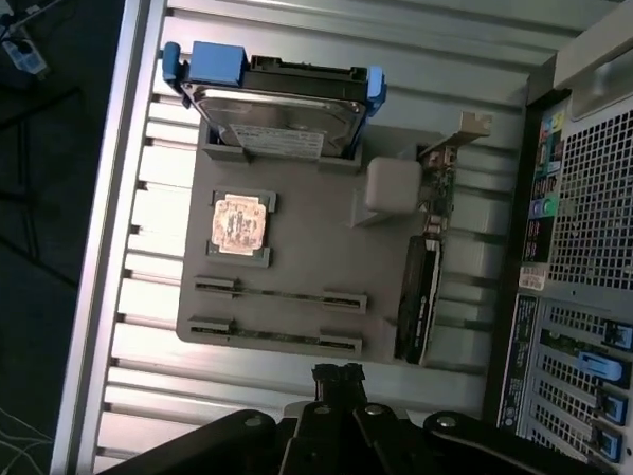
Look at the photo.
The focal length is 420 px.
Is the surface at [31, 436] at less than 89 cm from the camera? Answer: no
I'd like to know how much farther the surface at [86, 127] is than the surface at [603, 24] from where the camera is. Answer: by 91.0 cm
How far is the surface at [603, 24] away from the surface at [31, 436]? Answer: Somewhere around 156.2 cm.
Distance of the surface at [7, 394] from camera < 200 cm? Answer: yes
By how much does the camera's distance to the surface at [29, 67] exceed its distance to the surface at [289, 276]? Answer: My estimate is 82.2 cm.
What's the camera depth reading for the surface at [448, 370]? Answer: Somewhere near 37.1 cm.
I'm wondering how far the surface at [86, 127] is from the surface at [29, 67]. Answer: It's about 24.2 cm.
